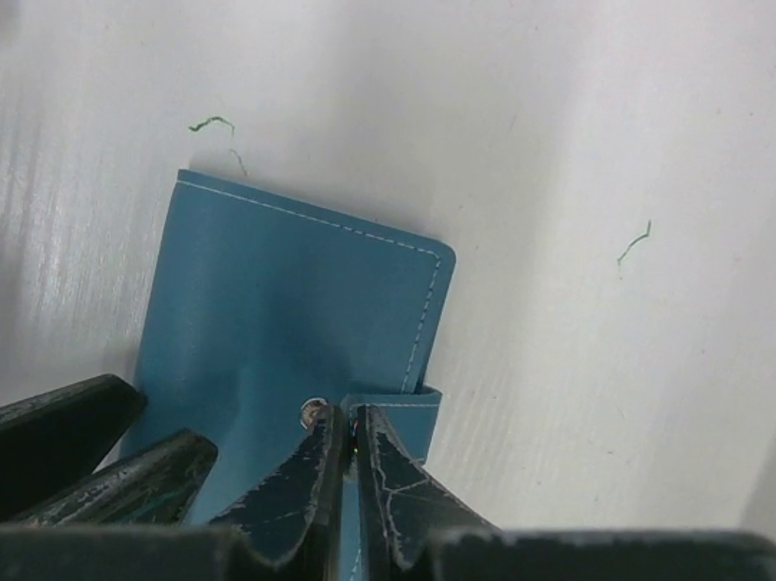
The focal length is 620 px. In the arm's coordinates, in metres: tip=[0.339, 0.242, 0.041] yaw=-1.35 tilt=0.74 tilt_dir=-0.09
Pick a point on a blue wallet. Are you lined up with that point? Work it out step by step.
Blue wallet: at (297, 301)
Going straight down, the gripper lands at: (331, 396)
Offset right in the image ≈ -0.009 m
Offset up in the image ≈ 0.026 m
Image right, in the arm's axes = (cos(yaw), sin(yaw)) = (cos(-1.35), sin(-1.35)) = (0.219, -0.976)
Image up, in the arm's axes = (-sin(yaw), cos(yaw)) = (0.976, 0.219)
Move = offset right × image right + offset up × image up = -0.009 × (0.219, -0.976) + 0.026 × (0.976, 0.219) = (0.023, 0.014) m
New position = tip + move = (0.339, 0.242) + (0.023, 0.014) = (0.362, 0.256) m
Length of the move = √(0.023² + 0.014²) = 0.027 m
Lined up (within 0.02 m)? 0.027 ≥ 0.02, so no
